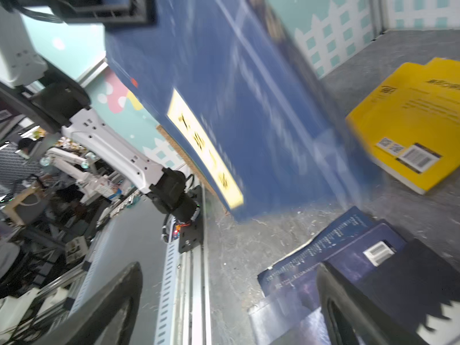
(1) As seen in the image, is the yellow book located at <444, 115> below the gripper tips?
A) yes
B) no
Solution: B)
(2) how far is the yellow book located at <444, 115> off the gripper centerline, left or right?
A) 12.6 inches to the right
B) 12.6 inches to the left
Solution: A)
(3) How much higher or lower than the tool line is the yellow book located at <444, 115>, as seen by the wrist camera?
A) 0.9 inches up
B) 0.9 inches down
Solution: A)
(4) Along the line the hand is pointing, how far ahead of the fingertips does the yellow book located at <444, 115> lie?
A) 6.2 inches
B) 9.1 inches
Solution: B)
